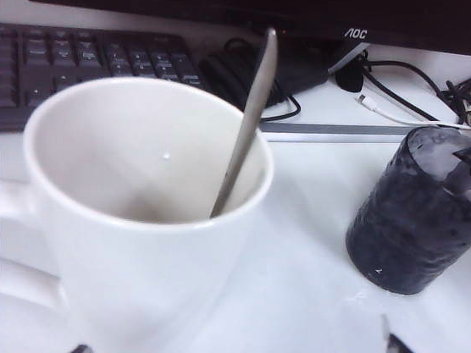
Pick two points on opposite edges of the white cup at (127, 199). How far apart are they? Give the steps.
Real size ≈ 12.6 cm
Edges: (70, 324), (181, 84)
Size in the image = √((181 − 70)² + (324 − 84)²) = 264 px
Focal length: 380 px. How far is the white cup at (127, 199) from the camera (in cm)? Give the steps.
Depth = focal length × real size / size in the image = 380 × 12.6 / 264 = 18.1 cm
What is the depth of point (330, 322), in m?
0.25
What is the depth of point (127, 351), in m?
0.18
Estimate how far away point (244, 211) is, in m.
0.13
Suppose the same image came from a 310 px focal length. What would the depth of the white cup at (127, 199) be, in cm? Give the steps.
Depth = focal length × real size / size in the image = 310 × 12.6 / 264 = 14.8 cm
